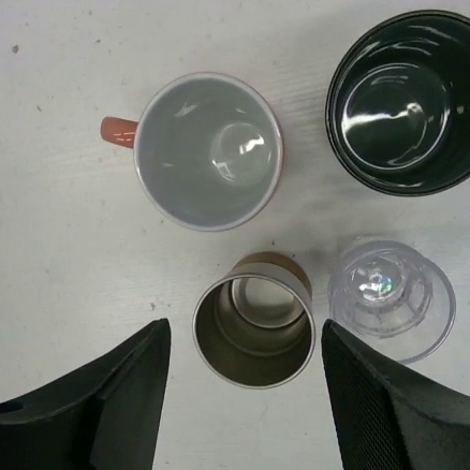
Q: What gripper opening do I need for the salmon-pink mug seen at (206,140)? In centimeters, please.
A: 7.9 centimeters
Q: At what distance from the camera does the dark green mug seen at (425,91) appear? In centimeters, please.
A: Estimated at 27.2 centimeters.
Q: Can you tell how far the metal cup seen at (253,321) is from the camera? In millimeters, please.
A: I'd say 348 millimeters.
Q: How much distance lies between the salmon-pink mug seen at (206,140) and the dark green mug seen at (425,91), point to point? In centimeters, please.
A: Estimated: 15.2 centimeters.
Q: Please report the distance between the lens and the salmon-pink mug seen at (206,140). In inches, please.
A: That's 12.2 inches.
